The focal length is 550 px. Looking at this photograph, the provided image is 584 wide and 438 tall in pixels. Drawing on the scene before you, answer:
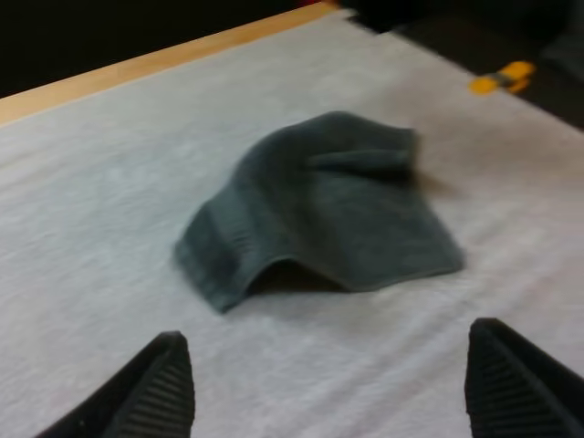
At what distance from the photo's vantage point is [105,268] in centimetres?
46.5

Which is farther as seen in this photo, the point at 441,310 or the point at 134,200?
the point at 134,200

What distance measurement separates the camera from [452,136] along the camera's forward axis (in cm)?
63.5

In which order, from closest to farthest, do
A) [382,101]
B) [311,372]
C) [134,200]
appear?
[311,372] < [134,200] < [382,101]

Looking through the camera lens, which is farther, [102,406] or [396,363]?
[396,363]

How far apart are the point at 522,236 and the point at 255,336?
270 millimetres

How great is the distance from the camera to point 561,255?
1.666 feet

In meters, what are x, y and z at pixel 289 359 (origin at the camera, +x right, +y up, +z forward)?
(-0.010, -0.097, 0.412)

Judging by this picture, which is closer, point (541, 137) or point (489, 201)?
point (489, 201)

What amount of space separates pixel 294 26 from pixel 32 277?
536 millimetres

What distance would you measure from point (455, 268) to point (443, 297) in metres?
0.03

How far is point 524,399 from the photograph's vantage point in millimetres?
82

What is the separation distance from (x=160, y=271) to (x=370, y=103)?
0.35 meters

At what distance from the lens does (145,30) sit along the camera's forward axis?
79.7 centimetres

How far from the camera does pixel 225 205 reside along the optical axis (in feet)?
1.50

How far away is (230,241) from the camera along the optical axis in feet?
1.47

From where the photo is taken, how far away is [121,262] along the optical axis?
470mm

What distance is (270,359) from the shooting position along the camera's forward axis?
0.41 metres

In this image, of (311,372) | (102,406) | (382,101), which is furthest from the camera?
(382,101)

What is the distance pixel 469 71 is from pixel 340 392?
52.4 centimetres

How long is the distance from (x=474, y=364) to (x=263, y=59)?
0.69 m

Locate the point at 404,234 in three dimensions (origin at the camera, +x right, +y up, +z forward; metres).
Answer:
(0.092, -0.005, 0.508)

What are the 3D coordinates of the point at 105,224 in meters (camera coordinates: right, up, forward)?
(-0.178, 0.003, 0.501)
